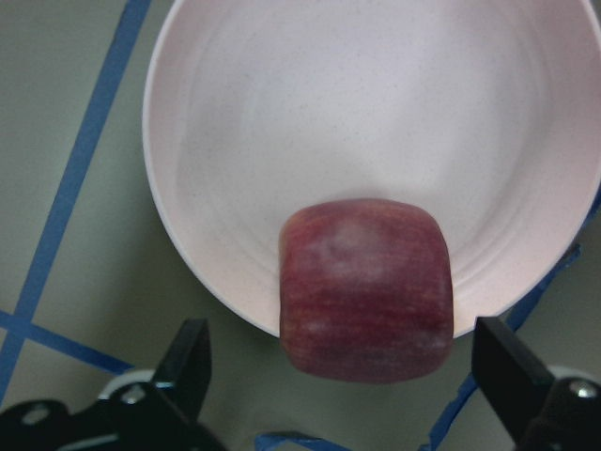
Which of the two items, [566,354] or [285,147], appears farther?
[566,354]

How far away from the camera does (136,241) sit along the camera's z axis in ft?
0.728

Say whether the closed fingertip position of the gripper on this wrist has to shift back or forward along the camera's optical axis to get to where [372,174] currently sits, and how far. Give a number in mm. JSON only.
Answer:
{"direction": "forward", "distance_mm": 51}

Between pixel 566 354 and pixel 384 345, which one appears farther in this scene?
pixel 566 354

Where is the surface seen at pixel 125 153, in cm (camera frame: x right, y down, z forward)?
(-8.7, -3.4, 21.0)

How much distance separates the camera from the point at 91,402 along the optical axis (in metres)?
0.246

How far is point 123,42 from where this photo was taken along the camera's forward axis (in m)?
0.197

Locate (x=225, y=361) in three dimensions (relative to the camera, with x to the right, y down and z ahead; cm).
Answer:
(-4.5, 7.5, 24.1)

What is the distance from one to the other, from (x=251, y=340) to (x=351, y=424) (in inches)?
3.07

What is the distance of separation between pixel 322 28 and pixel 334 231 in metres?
0.093

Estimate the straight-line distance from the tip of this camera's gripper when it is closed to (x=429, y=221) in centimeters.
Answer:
5.5

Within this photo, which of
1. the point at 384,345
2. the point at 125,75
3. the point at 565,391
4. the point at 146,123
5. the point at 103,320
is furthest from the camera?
the point at 103,320

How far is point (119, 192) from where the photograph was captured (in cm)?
21.5

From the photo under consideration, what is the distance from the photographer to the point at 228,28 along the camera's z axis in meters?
0.184

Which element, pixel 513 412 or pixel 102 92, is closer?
pixel 513 412

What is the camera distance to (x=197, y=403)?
0.131 meters

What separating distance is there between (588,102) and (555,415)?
0.147 metres

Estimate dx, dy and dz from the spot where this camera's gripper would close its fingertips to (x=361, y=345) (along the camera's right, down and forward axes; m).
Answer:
(0.007, 0.003, -0.007)

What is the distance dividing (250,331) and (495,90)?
6.69 inches

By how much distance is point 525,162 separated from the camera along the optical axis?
20.7 centimetres

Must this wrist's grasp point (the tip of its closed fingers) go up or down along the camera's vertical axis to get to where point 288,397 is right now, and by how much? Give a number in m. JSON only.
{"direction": "down", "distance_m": 0.059}

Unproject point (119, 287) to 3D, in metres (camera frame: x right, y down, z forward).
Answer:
(-0.098, 0.033, 0.228)

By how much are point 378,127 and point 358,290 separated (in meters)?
0.088

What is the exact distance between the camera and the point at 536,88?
19.5 centimetres

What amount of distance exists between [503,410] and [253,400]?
0.523ft

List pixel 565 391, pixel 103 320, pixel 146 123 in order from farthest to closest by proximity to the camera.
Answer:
pixel 103 320 > pixel 146 123 > pixel 565 391

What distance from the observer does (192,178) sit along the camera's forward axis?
19.6cm
